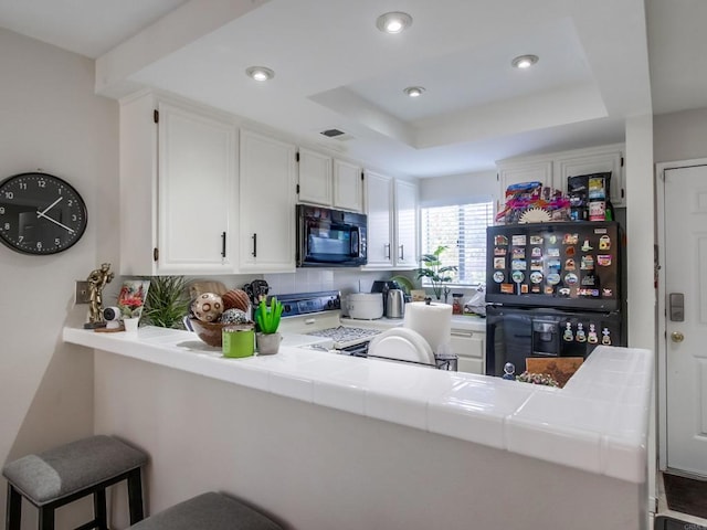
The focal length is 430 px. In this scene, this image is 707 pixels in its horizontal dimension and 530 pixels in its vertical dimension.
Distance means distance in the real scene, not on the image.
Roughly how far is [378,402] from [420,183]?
3690 mm

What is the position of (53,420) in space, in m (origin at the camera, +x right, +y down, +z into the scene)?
(-1.47, 0.76, 2.10)

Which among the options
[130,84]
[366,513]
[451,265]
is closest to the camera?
[366,513]

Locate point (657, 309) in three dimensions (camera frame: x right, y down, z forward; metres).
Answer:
(2.05, 0.30, 2.89)

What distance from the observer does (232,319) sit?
4.88ft

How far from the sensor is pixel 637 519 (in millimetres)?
764

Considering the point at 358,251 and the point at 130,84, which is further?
the point at 358,251

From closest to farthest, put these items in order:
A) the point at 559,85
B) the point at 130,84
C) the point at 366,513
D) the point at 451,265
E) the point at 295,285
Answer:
the point at 366,513 < the point at 130,84 < the point at 559,85 < the point at 295,285 < the point at 451,265

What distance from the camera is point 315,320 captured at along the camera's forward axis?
355 centimetres

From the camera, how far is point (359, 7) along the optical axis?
1504mm

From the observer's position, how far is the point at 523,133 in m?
2.84

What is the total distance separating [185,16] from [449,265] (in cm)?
321

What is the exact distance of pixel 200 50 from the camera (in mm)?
1816

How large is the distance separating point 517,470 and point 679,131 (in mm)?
2929

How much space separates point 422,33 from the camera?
65.4 inches

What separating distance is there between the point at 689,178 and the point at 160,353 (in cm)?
325

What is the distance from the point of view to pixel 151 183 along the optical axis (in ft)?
7.17

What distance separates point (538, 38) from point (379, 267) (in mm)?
2242

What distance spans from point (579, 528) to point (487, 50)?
2.10 m

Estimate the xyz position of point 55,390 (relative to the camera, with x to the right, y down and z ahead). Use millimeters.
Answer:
(-1462, 616, 2104)

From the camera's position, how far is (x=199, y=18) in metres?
1.71

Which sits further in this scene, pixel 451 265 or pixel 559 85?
pixel 451 265

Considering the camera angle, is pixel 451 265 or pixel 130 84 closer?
pixel 130 84
